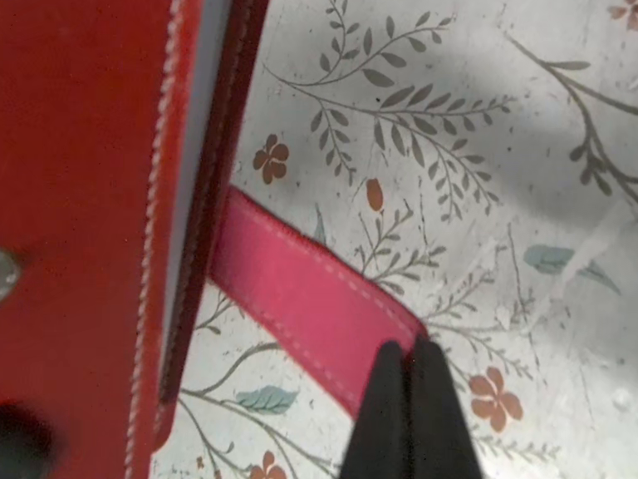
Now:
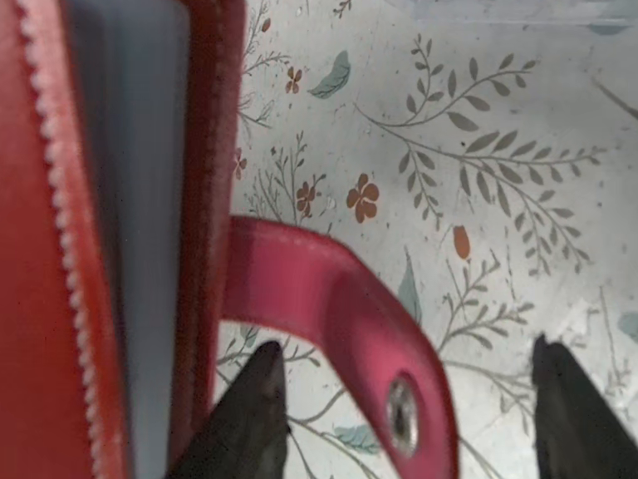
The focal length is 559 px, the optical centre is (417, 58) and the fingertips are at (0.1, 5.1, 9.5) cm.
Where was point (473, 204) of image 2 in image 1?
[387, 158]
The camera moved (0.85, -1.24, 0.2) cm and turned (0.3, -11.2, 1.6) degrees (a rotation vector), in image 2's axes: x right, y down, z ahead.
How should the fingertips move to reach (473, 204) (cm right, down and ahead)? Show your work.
Match in image 1: (387, 158)
Lens distortion: small
Without the rotation = (387, 158) rotated by (-0.3, 11.2, -1.6) degrees = (500, 161)
Shift in y = 161 − 204 = -43 px
Pixels from centre = 161 − 58 = 103 px
Depth = (focal length × move down − pixels from centre × move ahead) ÷ shift = (559 × (-1.24) − 103 × 0.2) ÷ (-43) = (-693.16 − 20.6) ÷ (-43) = -713.76 ÷ (-43) = 16.6 cm
Right of the camera ≈ 1.7 cm
Down from the camera ≈ 4.0 cm
Offset = (right, down, depth) − fingertips = (1.7, 4.0, 16.6) − (0.1, 5.1, 9.5) = (1.6, -1.1, 7.1) cm
Would the fingertips close on that exact spot? no
